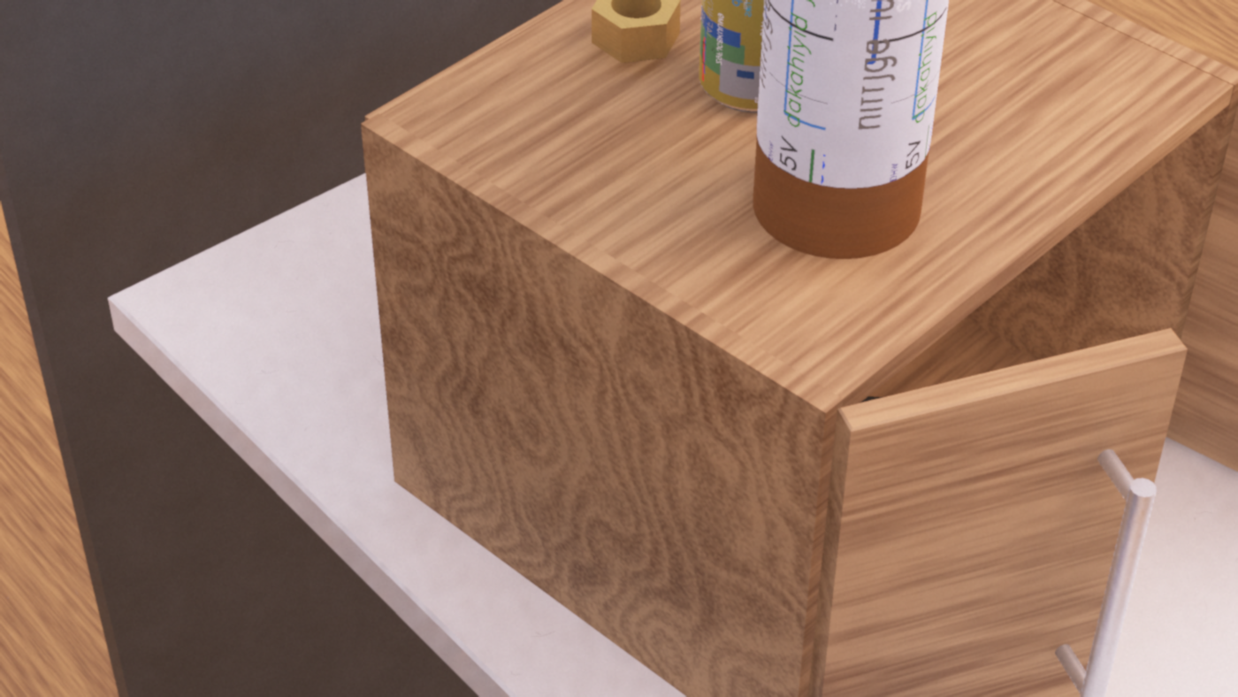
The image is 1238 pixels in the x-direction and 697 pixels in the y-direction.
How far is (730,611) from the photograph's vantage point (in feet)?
3.340

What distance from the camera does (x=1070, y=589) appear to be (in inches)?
39.71

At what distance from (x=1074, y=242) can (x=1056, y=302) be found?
46 mm

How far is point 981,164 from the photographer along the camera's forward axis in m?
1.011

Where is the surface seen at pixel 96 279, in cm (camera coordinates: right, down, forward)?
(-33.8, -4.5, 141.6)

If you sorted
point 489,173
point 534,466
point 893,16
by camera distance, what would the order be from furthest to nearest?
1. point 534,466
2. point 489,173
3. point 893,16

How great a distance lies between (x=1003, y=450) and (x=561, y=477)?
0.237 meters

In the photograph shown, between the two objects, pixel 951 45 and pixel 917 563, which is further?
pixel 951 45

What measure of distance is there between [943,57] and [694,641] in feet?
1.018

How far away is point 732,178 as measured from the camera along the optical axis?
3.288 ft

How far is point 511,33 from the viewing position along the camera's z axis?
1.086 meters

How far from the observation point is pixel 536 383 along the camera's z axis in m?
1.037

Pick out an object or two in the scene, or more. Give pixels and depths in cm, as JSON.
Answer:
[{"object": "nut", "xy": [636, 28], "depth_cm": 105.6}]

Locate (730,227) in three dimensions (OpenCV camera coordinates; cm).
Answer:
(5.0, -5.4, 97.6)

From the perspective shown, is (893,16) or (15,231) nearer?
(893,16)

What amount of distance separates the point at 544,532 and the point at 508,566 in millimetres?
54

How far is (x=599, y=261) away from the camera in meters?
0.958

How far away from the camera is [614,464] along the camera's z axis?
3.363 ft
